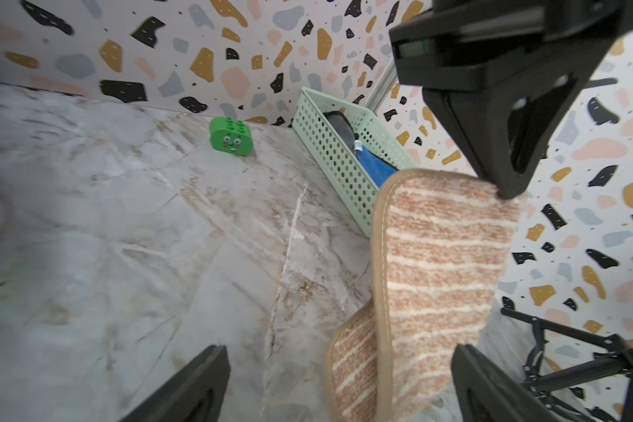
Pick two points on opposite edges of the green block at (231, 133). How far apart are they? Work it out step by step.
Actual size ~ 4.8 cm
Edge pixels: (227, 152), (235, 120)
Apparent size = sqrt((235 - 227)**2 + (152 - 120)**2) = 33 px
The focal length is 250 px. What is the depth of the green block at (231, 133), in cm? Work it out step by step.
Depth = focal length * actual size / apparent size = 250 * 4.8 / 33 = 36.4 cm
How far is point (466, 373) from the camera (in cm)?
8.3
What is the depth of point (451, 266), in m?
0.15
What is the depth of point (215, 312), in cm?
24.0
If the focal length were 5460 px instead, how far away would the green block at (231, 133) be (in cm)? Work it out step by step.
Depth = focal length * actual size / apparent size = 5460 * 4.8 / 33 = 794.2 cm
